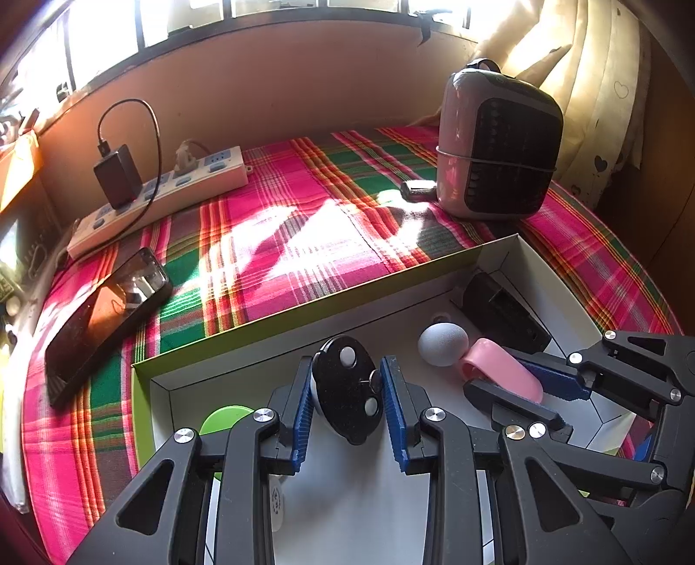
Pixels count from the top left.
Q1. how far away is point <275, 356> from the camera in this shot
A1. 136mm

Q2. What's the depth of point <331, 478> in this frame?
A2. 101mm

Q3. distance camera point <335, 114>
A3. 358mm

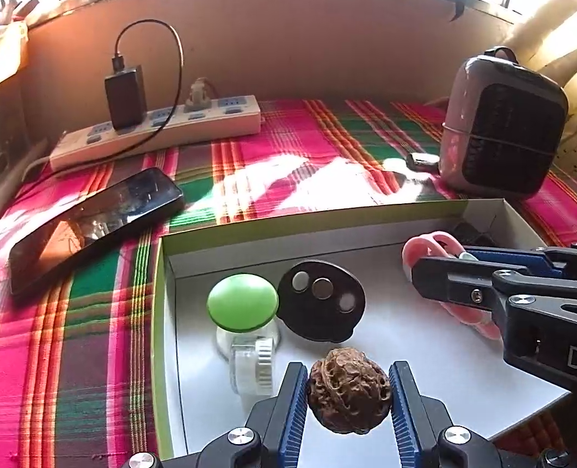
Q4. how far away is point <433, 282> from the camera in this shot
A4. 127mm

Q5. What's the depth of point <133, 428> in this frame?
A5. 131mm

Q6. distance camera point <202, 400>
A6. 141mm

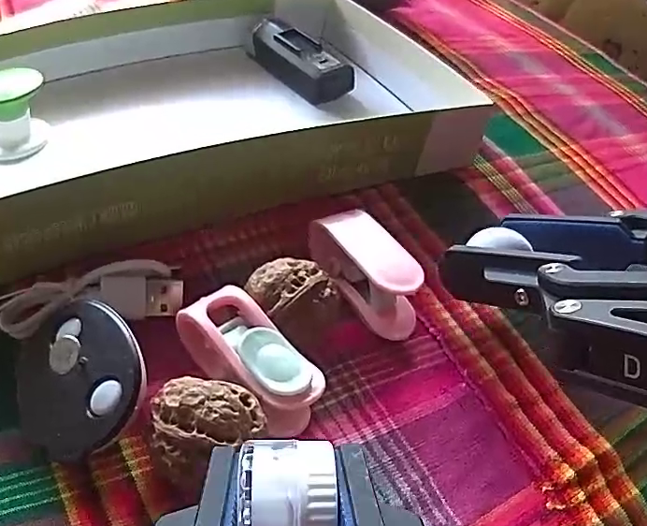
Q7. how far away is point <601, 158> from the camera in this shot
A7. 306mm

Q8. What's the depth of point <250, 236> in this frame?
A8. 210mm

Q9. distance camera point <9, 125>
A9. 219mm

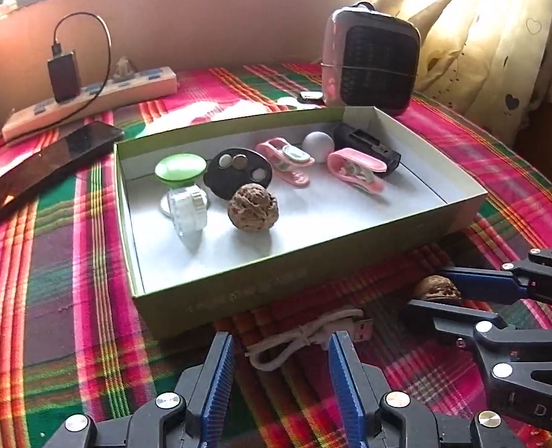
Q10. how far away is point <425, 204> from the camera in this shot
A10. 231mm

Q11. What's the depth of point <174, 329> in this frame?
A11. 132mm

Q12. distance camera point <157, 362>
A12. 128mm

